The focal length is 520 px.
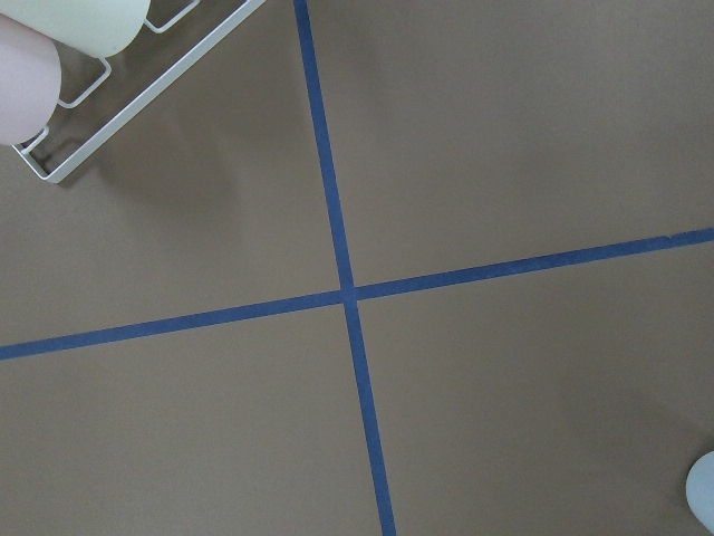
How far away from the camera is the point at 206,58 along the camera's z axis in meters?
0.376

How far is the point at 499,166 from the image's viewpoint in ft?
1.209

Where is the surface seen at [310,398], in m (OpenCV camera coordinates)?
(-0.033, 0.090, 0.368)

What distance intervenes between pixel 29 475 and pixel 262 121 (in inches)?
12.02

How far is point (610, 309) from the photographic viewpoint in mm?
363

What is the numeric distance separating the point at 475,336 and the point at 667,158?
0.185 metres

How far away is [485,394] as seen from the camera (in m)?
0.365

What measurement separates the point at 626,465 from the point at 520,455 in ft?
0.242

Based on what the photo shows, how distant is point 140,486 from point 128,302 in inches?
5.18

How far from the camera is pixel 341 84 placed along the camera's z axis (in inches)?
14.69

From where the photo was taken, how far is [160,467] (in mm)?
369

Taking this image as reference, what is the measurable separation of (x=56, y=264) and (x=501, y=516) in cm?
36.5

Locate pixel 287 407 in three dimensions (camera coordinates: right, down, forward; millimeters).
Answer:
(-50, 96, 368)

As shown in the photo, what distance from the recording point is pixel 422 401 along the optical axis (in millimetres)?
366

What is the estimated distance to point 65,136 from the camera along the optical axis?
1.239 feet

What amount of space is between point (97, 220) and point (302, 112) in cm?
16.8

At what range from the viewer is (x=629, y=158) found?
0.366m

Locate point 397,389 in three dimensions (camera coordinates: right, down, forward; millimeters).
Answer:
(28, 83, 366)
